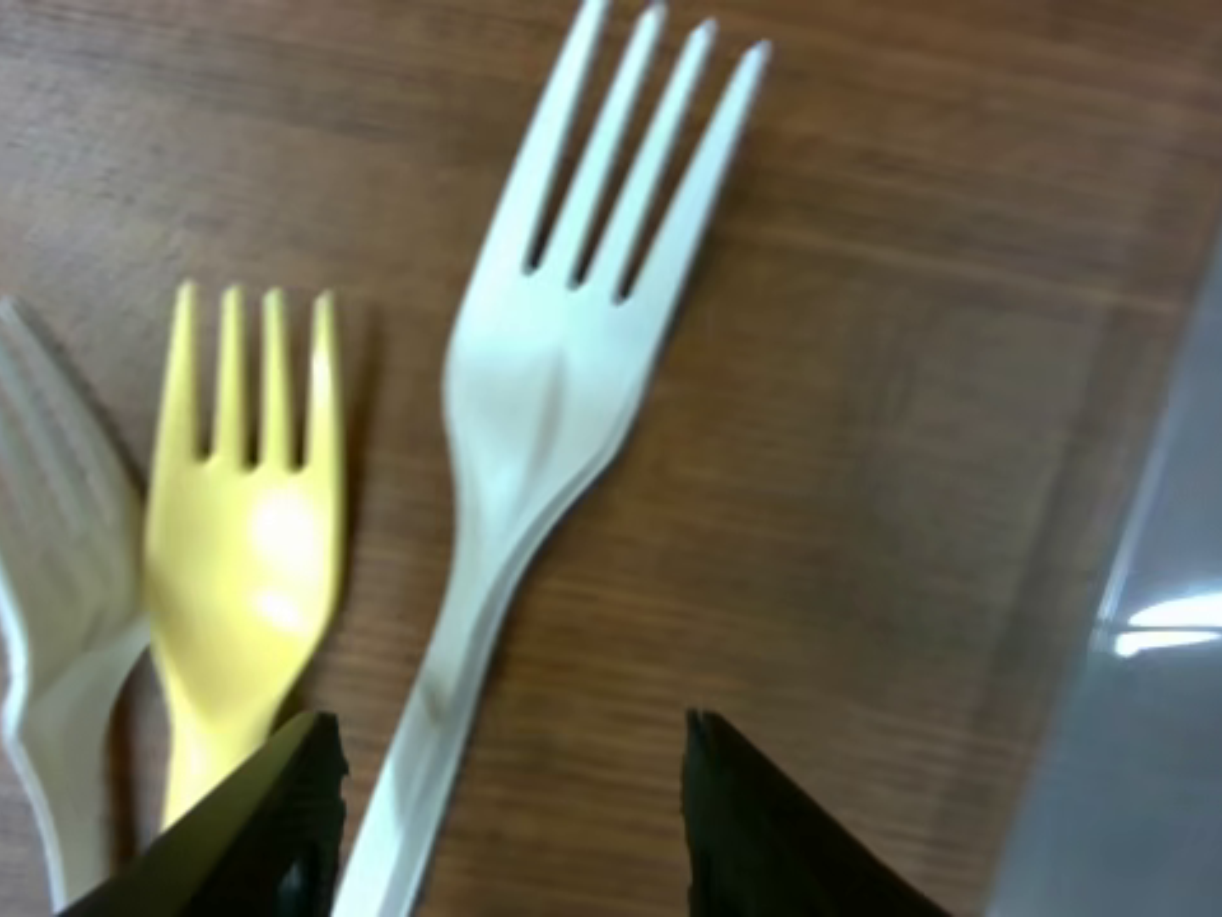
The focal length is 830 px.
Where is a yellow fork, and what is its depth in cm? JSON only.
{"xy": [243, 523], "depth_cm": 11.1}
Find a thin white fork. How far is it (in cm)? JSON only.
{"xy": [34, 475], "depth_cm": 11.0}
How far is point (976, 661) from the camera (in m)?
0.124
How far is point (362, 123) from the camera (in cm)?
11.0
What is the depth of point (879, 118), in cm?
11.3
